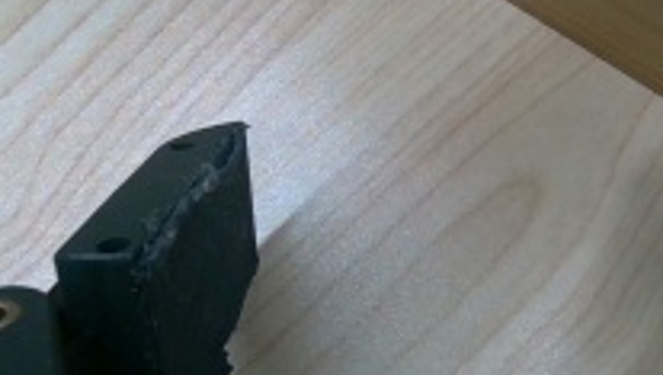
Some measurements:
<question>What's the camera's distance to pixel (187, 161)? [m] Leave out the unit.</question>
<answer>0.086</answer>
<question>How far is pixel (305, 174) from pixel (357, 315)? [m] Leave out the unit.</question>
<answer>0.025</answer>
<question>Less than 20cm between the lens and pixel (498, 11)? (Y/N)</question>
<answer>Y</answer>
